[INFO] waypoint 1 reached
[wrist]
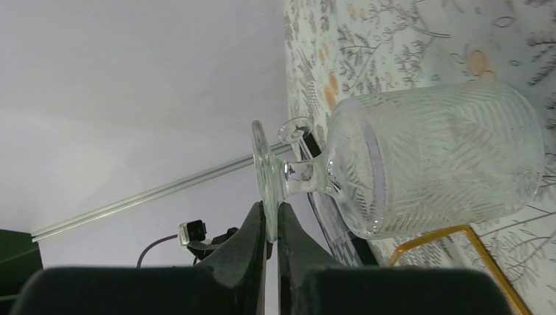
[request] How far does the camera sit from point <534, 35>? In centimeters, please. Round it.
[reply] It's roughly 12 cm from the lens.
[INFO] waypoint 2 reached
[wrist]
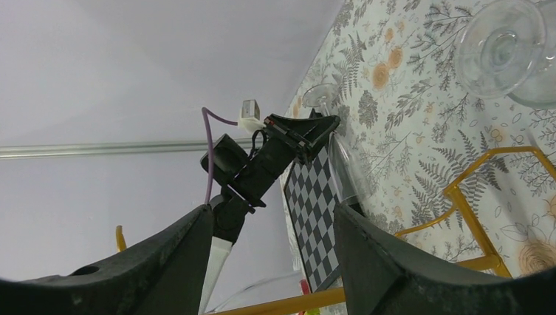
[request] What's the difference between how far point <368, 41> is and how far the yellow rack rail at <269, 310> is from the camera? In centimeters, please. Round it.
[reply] Point <368, 41> is 31 cm farther back.
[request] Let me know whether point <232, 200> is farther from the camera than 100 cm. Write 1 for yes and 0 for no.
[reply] 0
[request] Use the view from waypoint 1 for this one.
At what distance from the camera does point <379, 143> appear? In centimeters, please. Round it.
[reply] 12 cm.
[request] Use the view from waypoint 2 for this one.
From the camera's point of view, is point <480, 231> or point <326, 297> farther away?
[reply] Farther: point <480, 231>
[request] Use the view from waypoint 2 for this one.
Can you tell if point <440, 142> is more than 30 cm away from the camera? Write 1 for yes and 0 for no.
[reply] 1
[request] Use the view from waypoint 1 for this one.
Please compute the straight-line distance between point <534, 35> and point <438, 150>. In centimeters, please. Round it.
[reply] The distance is about 6 cm.
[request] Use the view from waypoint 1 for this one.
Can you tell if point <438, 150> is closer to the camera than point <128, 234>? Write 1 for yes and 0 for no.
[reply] 1
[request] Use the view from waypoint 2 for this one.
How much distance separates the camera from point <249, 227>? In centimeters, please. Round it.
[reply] That's 105 cm.
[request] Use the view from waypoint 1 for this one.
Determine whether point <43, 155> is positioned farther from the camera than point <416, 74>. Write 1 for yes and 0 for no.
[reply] 1
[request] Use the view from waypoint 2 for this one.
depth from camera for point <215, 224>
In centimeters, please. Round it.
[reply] Roughly 51 cm from the viewpoint.
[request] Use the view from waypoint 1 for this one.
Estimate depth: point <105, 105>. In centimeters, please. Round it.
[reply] Looks like 60 cm.
